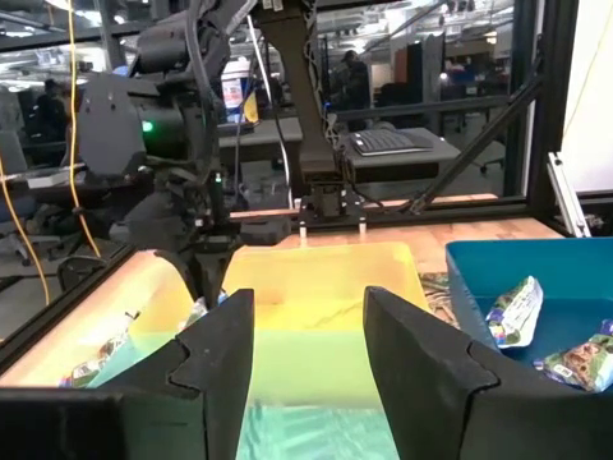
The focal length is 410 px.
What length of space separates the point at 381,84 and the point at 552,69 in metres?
2.630

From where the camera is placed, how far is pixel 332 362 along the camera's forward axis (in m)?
0.319

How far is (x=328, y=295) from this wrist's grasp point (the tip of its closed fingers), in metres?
0.396

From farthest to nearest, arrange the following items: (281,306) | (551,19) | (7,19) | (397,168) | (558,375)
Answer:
1. (7,19)
2. (397,168)
3. (551,19)
4. (281,306)
5. (558,375)

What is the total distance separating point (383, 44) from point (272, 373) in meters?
3.229

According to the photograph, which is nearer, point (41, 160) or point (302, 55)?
point (302, 55)

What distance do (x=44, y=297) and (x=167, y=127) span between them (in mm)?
2577

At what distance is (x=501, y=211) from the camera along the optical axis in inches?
30.60

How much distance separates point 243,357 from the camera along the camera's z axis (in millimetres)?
84

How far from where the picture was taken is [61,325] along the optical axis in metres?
0.492

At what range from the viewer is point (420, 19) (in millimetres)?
3120

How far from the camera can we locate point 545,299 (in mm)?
468

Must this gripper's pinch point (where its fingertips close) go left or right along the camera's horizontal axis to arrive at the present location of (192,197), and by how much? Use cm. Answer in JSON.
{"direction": "left", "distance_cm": 9.8}

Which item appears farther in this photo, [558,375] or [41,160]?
[41,160]

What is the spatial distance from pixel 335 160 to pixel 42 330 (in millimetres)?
486

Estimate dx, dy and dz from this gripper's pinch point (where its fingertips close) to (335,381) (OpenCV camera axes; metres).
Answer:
(0.021, 0.098, 0.215)

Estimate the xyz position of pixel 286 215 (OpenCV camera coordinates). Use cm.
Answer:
(-4.1, -2.9, 82.0)

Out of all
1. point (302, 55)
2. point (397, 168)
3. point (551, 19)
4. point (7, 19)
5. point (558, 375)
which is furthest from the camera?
point (7, 19)

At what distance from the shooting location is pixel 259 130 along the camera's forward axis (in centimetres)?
116.1

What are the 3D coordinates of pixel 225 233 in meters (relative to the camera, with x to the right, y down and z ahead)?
(-0.077, 0.003, 0.386)

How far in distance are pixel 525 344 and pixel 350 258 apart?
0.191m

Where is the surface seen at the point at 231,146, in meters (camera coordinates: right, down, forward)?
(-0.195, -0.217, 1.062)

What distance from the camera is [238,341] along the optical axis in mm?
77

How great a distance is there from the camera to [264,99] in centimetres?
135.9

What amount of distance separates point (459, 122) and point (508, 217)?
277.3 cm

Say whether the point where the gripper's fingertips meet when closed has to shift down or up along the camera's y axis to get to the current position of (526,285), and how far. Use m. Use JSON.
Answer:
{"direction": "down", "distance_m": 0.036}
